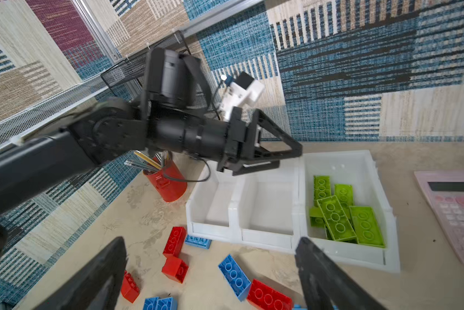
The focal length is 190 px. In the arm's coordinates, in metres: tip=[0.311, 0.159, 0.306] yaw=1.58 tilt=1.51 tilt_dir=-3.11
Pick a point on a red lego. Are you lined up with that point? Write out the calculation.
Red lego: at (175, 267)
Going straight down, the gripper lands: below the image
Offset right in the image ~ -0.184 m
Offset up in the image ~ 0.153 m
Image right, in the arm's axes = (cos(yaw), sin(yaw)) = (cos(1.58), sin(1.58)) = (-0.009, 1.000)
Image up, in the arm's axes = (-sin(yaw), cos(yaw)) = (-1.000, -0.009)
Move = offset right * image right + offset up * image up = -0.184 * (-0.009, 1.000) + 0.153 * (-1.000, -0.009) = (-0.151, -0.185) m
Target = tip + move = (0.311, 0.159) + (-0.151, -0.185) = (0.160, -0.026) m
Distance to move = sqrt((-0.151)**2 + (-0.185)**2) = 0.239 m
Lined up (within 0.02 m)? 0.239 >= 0.02, so no
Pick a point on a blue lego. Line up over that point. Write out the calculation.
Blue lego: at (235, 277)
Going straight down, the gripper lands: below the image
Offset right in the image ~ -0.061 m
Offset up in the image ~ 0.117 m
Image right, in the arm's axes = (cos(yaw), sin(yaw)) = (cos(1.58), sin(1.58)) = (-0.009, 1.000)
Image up, in the arm's axes = (-sin(yaw), cos(yaw)) = (-1.000, -0.009)
Move = offset right * image right + offset up * image up = -0.061 * (-0.009, 1.000) + 0.117 * (-1.000, -0.009) = (-0.116, -0.062) m
Target = tip + move = (0.311, 0.159) + (-0.116, -0.062) = (0.195, 0.097) m
Distance to move = sqrt((-0.116)**2 + (-0.062)**2) = 0.132 m
Lined up already (within 0.02 m)? 0.132 >= 0.02, so no
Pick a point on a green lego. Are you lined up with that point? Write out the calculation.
Green lego: at (364, 220)
Going straight down, the gripper lands: below the image
Offset right in the image ~ 0.169 m
Offset up in the image ~ 0.141 m
Image right, in the arm's axes = (cos(yaw), sin(yaw)) = (cos(1.58), sin(1.58)) = (-0.009, 1.000)
Image up, in the arm's axes = (-sin(yaw), cos(yaw)) = (-1.000, -0.009)
Move = offset right * image right + offset up * image up = 0.169 * (-0.009, 1.000) + 0.141 * (-1.000, -0.009) = (-0.143, 0.168) m
Target = tip + move = (0.311, 0.159) + (-0.143, 0.168) = (0.168, 0.327) m
Distance to move = sqrt((-0.143)**2 + 0.168**2) = 0.221 m
Lined up (within 0.02 m)? 0.221 >= 0.02, so no
